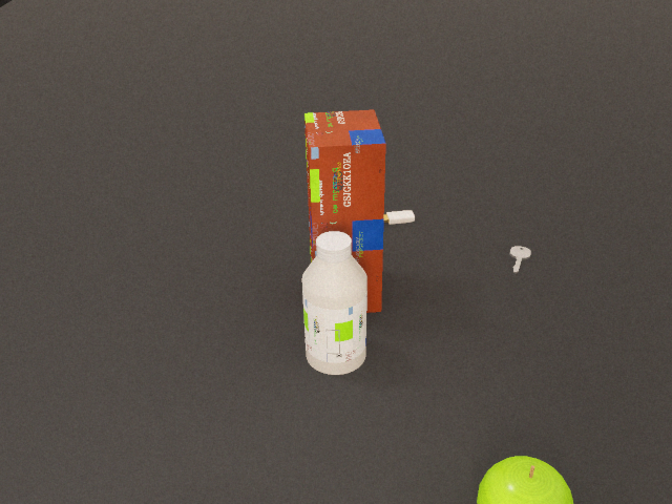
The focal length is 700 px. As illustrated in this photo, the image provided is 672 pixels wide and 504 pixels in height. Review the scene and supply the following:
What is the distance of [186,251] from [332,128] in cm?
27.3

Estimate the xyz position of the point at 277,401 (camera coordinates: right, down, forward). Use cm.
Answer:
(-5.2, 13.3, 62.2)

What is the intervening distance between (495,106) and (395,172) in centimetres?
28.8

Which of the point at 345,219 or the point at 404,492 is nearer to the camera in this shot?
the point at 404,492

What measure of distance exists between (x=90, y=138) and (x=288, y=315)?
1.784ft

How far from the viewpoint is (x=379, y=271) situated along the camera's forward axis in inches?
27.26

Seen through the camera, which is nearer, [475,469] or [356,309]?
[475,469]

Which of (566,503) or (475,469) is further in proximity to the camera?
(475,469)

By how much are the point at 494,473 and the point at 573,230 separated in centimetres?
43.2

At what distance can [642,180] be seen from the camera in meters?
0.944

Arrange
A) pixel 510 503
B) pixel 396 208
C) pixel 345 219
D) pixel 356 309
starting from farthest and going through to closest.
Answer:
pixel 396 208 > pixel 345 219 > pixel 356 309 > pixel 510 503

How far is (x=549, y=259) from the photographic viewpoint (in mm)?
794

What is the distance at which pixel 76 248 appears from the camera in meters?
0.829

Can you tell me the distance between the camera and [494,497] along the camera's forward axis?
0.479 metres

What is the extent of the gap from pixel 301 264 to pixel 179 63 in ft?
2.370

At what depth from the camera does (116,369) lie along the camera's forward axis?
659 millimetres

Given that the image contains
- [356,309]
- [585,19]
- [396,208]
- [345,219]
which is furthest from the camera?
[585,19]

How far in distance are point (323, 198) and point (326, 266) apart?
74 millimetres

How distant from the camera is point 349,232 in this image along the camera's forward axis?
2.176 ft

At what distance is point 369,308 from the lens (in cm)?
71.8

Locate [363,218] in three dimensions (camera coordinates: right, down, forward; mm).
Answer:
(26, -31, 656)

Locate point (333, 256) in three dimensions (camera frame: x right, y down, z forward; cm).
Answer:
(-0.2, 0.4, 59.0)

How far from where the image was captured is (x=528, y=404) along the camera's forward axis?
24.19 inches
